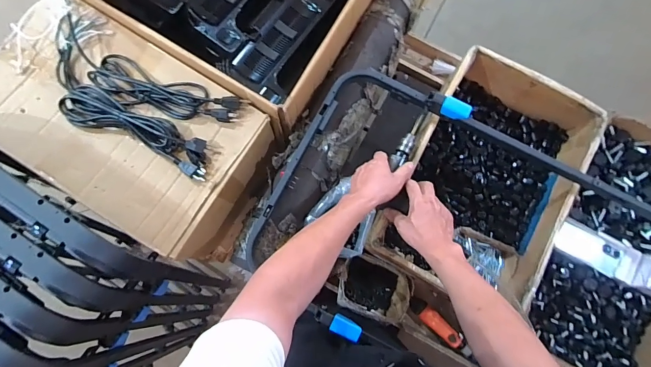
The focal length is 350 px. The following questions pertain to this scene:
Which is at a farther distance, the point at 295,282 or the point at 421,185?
the point at 421,185

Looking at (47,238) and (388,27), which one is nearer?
(47,238)

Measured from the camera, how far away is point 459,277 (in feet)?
1.84

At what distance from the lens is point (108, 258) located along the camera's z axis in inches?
21.70

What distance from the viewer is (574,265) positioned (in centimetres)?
82.3

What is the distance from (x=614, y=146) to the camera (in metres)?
0.88

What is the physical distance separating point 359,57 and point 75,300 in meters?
0.70

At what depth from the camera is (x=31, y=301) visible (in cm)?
52.8

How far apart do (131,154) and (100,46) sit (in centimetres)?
24.1

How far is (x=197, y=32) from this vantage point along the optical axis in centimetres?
77.9

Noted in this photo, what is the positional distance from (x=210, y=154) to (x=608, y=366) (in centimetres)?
97.4

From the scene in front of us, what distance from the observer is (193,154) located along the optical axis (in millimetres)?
681

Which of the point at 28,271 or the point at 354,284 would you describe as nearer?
the point at 28,271

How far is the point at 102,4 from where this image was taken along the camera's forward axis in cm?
71.6

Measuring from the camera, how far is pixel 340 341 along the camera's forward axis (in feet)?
2.11

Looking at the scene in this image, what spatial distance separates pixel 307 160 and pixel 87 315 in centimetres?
47.8

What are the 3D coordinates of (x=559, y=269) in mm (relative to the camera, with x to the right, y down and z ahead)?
(549, 202, 822)

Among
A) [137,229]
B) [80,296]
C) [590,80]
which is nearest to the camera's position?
[80,296]

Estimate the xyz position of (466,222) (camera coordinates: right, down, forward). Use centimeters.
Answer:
(35.0, 9.6, 87.0)

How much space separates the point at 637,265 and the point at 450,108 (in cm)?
58.4

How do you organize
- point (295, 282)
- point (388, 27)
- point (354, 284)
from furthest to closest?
point (354, 284) > point (388, 27) > point (295, 282)

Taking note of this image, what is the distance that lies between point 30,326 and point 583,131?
114.8 cm

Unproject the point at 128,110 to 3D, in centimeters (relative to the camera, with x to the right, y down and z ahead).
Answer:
(-40.3, -15.0, 71.5)
